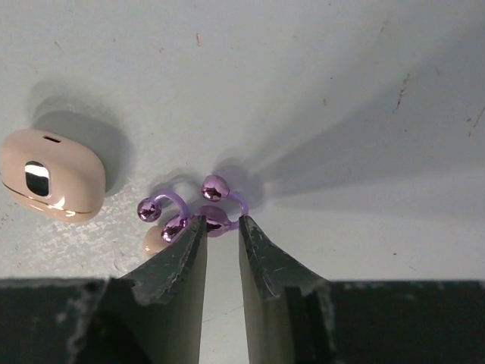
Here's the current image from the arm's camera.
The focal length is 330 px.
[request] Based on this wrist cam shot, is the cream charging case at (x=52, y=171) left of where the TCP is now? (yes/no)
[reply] yes
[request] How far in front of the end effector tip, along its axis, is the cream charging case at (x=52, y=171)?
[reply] about 1.9 cm
